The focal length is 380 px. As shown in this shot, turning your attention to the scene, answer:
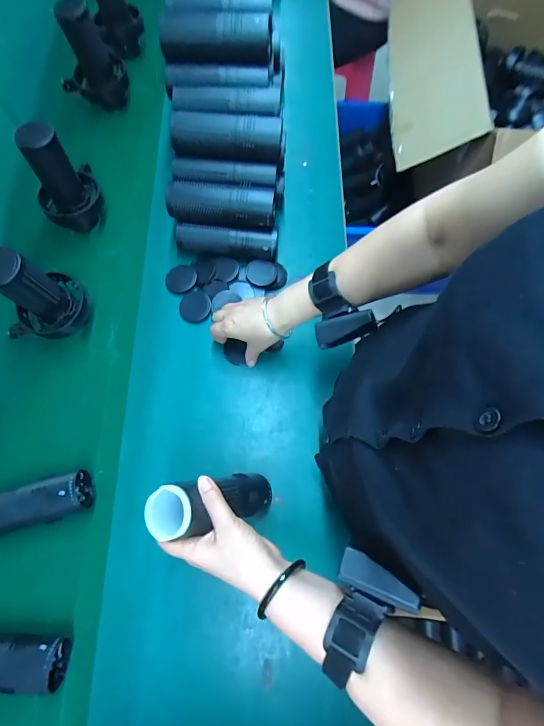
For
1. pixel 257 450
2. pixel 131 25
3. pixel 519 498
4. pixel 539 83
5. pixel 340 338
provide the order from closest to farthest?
pixel 519 498
pixel 340 338
pixel 257 450
pixel 131 25
pixel 539 83

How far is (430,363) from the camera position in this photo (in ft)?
0.73

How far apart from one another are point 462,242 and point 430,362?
0.19 metres

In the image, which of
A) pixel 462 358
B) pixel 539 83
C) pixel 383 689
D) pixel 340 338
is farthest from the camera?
pixel 539 83

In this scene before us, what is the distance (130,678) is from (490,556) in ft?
1.64

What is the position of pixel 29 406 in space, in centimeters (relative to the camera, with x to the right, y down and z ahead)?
(-41.3, 7.4, 64.7)

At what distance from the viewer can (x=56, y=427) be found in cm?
65.2

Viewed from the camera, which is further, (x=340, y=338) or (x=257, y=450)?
(x=257, y=450)

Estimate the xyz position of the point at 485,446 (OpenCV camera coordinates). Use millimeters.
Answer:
(100, 39, 178)

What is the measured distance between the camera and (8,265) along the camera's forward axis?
0.47 meters

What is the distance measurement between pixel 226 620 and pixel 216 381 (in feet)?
1.02

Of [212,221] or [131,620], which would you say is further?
[212,221]

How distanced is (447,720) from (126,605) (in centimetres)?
38.0

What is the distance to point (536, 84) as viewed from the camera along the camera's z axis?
117.6cm

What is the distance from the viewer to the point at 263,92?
1.853 ft

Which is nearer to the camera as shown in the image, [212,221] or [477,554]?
[477,554]

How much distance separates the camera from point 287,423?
22.00 inches

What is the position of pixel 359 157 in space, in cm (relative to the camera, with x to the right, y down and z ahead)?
(29.9, -69.7, 129.0)

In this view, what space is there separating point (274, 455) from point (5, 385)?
0.47m

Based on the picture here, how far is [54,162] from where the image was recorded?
567 mm

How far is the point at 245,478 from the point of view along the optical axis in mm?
479

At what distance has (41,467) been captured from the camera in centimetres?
62.7

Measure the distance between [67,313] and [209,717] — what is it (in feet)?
1.84
